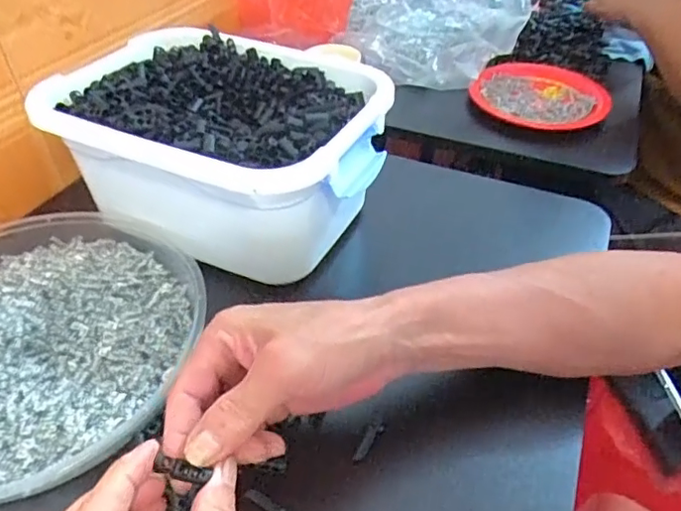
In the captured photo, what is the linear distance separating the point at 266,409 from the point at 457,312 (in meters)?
0.127

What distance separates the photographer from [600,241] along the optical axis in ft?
1.705

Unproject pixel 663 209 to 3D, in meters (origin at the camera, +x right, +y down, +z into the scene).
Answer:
(0.463, -0.065, 0.774)

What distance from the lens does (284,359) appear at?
0.914ft

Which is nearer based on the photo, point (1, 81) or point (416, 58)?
point (1, 81)

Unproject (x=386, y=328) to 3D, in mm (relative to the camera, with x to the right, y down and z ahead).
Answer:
(25, 40, 305)

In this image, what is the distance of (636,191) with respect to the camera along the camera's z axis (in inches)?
30.37

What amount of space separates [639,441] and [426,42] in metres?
0.564

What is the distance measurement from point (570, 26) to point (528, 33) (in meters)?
0.123

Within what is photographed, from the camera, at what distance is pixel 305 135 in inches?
16.34

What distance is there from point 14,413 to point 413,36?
63.1 centimetres

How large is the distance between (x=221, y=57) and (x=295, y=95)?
0.265 ft

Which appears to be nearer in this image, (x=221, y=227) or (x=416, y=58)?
(x=221, y=227)

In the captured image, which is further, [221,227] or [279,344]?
[221,227]

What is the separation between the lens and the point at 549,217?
1.811 ft

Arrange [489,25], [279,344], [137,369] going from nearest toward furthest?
[279,344]
[137,369]
[489,25]

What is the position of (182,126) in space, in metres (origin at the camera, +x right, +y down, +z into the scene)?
(-0.109, -0.090, 0.396)

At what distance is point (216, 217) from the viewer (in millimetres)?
418

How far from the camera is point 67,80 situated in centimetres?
46.4

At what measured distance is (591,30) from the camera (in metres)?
0.836

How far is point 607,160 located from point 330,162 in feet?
1.156

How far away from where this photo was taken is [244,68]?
19.70 inches

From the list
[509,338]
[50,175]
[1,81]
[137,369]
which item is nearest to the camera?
[509,338]
